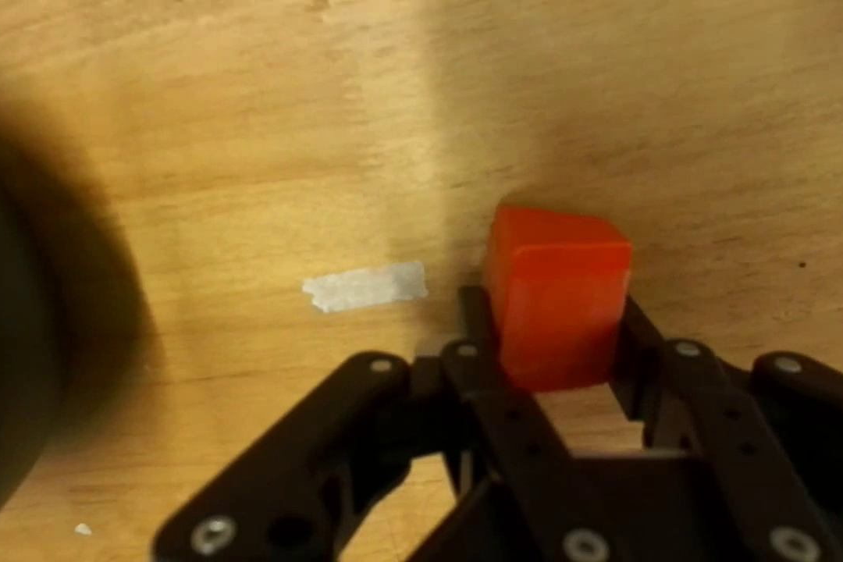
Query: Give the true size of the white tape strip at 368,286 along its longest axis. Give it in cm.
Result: 4.0 centimetres
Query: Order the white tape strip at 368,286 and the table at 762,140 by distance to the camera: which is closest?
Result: The table
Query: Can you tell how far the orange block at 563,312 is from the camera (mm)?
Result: 140 millimetres
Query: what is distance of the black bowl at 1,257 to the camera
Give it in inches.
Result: 6.3 inches
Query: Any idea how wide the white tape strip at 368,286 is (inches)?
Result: 0.5 inches
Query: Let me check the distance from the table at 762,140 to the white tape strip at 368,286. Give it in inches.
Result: 4.8 inches
